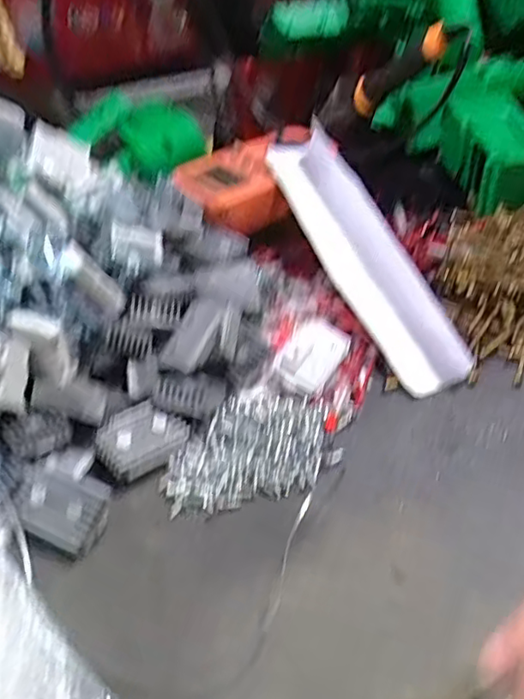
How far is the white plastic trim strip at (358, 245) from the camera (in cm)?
43.6
